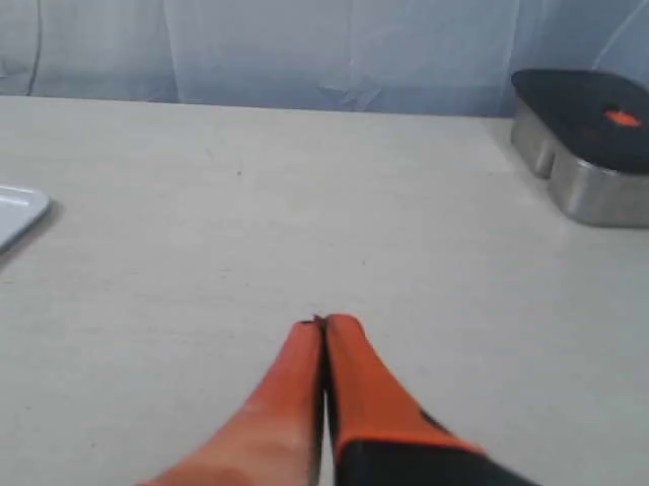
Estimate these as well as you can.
Checking: how far is the spot at pixel column 63, row 305 from my camera right now? -> 36.4 centimeters
Checking: how far is the dark lid at column 588, row 138 from my camera right now? -> 48.3 centimeters
Checking: how far is the spot at pixel column 128, row 103 from my camera right now? -> 66.6 centimeters
Checking: how far is the spot at pixel column 605, row 298 from my camera right now? -> 40.5 centimeters
Checking: how far is the spot at pixel column 149, row 61 from my camera right now? -> 71.0 centimeters
Checking: how far is the spot at pixel column 471, row 156 from my camera right now? -> 59.7 centimeters
